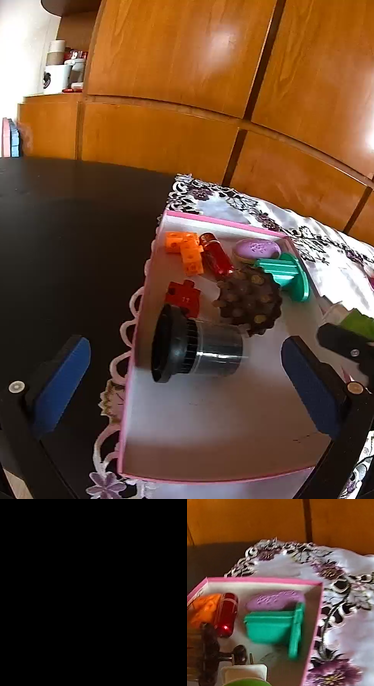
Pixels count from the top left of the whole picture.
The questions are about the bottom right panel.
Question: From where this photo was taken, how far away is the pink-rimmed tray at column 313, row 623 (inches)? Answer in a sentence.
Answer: Relative to the camera, the pink-rimmed tray at column 313, row 623 sits at a depth of 8.5 inches.

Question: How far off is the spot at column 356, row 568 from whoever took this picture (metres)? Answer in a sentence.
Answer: Seen from the camera, the spot at column 356, row 568 lies at a depth of 0.361 metres.

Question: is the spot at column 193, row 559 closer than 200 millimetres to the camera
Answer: No

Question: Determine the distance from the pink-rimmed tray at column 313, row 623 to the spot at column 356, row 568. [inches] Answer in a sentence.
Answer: The real-world distance between the pink-rimmed tray at column 313, row 623 and the spot at column 356, row 568 is approximately 7.8 inches.

